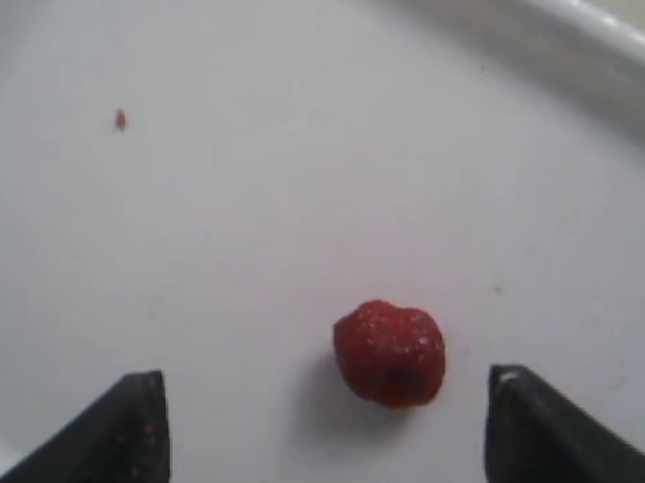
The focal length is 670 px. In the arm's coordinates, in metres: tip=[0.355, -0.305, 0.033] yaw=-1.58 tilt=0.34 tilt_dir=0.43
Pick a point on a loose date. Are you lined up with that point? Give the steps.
Loose date: pixel (390, 353)
Spot straight below the gripper: (344, 377)
Gap right in the image ≈ 0.010 m
Gap up in the image ≈ 0.006 m
Image right, in the arm's axes = (cos(yaw), sin(yaw)) = (cos(-1.58), sin(-1.58)) = (-0.009, -1.000)
Image up, in the arm's axes = (-sin(yaw), cos(yaw)) = (1.000, -0.009)
Move = gap right × image right + gap up × image up = 0.010 × (-0.009, -1.000) + 0.006 × (1.000, -0.009) = (0.006, -0.010) m
Target = tip + move = (0.355, -0.305) + (0.006, -0.010) = (0.361, -0.315) m
Length of the move = √(0.006² + (-0.010)²) = 0.012 m
Lined up (within 0.02 m)? 0.012 < 0.02, so yes
